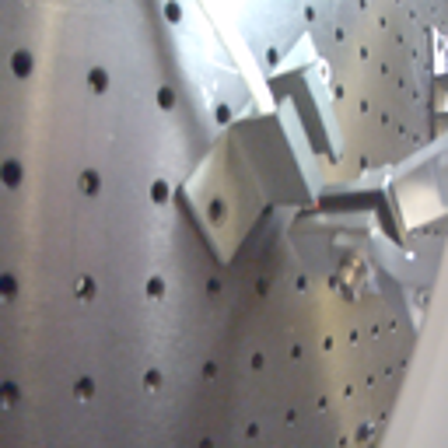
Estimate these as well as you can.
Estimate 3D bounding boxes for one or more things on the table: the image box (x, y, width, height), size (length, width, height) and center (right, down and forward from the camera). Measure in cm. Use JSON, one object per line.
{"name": "gray metal bracket", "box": [182, 35, 161, 227], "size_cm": [8.8, 3.0, 2.9], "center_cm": [2.5, -2.7, 13.8]}

